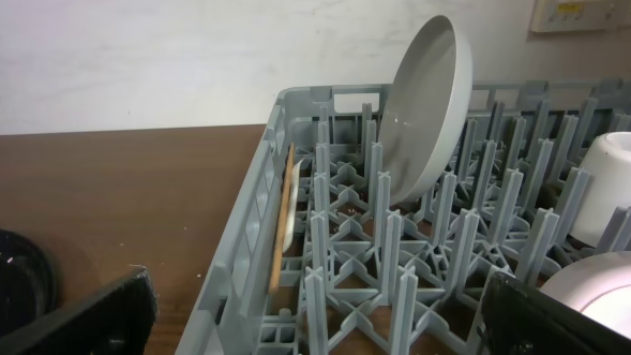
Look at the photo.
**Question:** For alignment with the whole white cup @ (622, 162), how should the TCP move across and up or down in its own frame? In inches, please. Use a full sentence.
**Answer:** To center the whole white cup @ (622, 162) on the tool axis, the gripper moves 9.1 in to the right and 1.5 in down.

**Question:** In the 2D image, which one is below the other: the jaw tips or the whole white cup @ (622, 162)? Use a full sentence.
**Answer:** In the 2D image, the jaw tips are below the whole white cup @ (622, 162).

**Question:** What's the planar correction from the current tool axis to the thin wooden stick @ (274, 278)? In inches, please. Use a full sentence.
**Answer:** To line the gripper up with the thin wooden stick @ (274, 278) in its own frame, it should move 1.4 in to the left and 5.1 in down.

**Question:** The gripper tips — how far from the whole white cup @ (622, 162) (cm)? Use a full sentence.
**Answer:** Measured at the fingertips, my distance to the whole white cup @ (622, 162) is 28.9 cm.

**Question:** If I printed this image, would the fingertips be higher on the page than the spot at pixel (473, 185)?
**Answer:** No.

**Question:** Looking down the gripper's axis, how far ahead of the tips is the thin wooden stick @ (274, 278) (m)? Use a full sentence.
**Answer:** The approach depth from the fingertips to the thin wooden stick @ (274, 278) is about 0.140 m.

